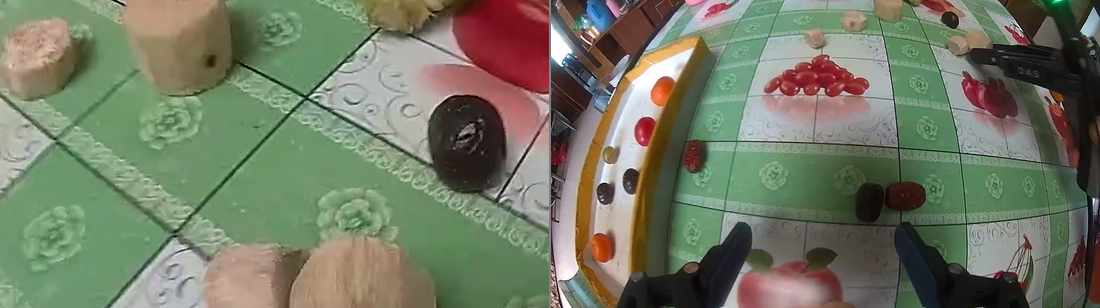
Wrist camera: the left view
How far is the smaller chunk at <249, 292> from where the picture was taken?
12.6 centimetres
need width of the dark round fruit at <466, 141>
2.2 centimetres
Can you tell how far the dark round fruit at <466, 141> is from the camera?
15.3 centimetres
